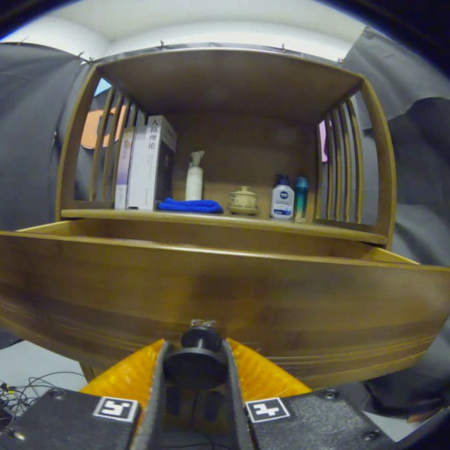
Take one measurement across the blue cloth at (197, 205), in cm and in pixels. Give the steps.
True span: about 14.2 cm
Edges: (159, 204), (221, 207)
Span in pixels = sqrt((221 - 159)^2 + (207 - 204)^2) = 62 px
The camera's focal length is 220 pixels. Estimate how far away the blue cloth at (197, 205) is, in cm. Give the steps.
Depth = focal length * true span / span in pixels = 220 * 14.2 / 62 = 50.4 cm
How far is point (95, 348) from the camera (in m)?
0.159
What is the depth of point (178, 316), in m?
0.144
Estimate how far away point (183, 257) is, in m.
0.136
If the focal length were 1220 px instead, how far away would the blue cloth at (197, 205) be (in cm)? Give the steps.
Depth = focal length * true span / span in pixels = 1220 * 14.2 / 62 = 279.4 cm
